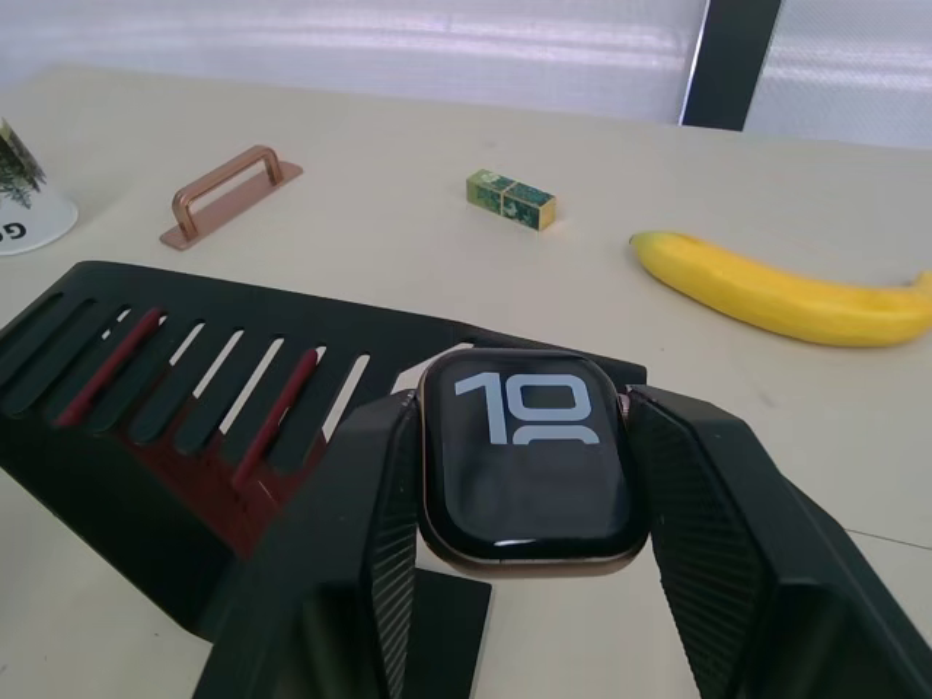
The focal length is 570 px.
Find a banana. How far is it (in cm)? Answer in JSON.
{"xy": [781, 302], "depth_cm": 33.5}
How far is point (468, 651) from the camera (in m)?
0.232
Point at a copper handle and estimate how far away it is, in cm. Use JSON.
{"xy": [248, 159], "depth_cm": 47.1}
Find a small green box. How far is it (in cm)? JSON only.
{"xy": [506, 197], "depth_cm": 43.9}
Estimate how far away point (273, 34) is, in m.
0.741
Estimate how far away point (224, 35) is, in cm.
76.0
